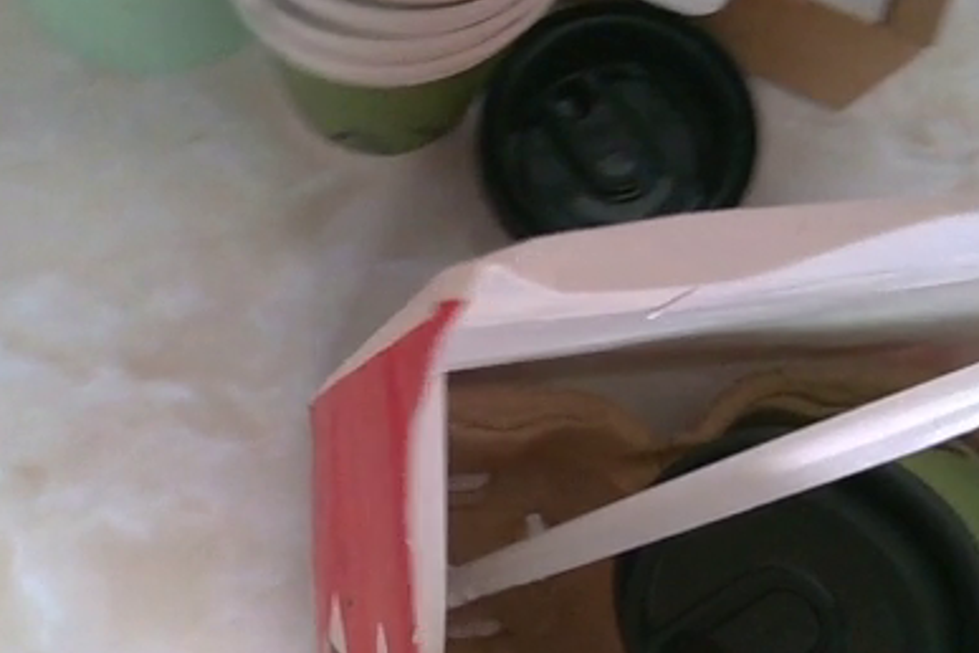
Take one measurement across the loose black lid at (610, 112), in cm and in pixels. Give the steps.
Real size ~ 8.8 cm
Edge pixels: (479, 132), (749, 91)
Apparent size = sqrt((749 - 479)**2 + (132 - 91)**2) = 273 px
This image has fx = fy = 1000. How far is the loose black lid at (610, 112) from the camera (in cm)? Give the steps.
Distance = focal length * real size / apparent size = 1000 * 8.8 / 273 = 32.2 cm
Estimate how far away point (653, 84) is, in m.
0.334
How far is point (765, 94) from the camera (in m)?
0.358
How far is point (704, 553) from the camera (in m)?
0.226
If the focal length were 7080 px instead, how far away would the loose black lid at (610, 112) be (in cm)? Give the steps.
Distance = focal length * real size / apparent size = 7080 * 8.8 / 273 = 228.2 cm
